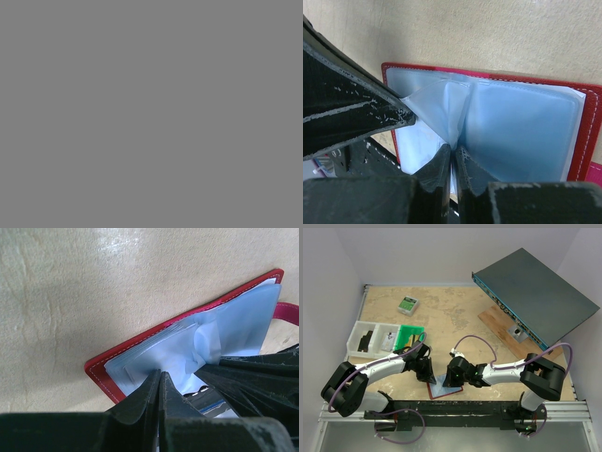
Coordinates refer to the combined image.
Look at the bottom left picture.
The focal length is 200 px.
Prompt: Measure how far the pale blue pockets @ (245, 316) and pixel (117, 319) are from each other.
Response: approx. 10.3 cm

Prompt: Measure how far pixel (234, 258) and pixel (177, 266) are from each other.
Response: approx. 4.1 cm

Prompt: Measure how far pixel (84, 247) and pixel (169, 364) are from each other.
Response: approx. 9.7 cm

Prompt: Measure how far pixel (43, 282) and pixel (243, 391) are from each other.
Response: approx. 13.5 cm

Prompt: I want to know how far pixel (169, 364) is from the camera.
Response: approx. 15.1 cm

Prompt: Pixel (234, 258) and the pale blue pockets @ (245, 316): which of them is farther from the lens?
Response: the pale blue pockets @ (245, 316)

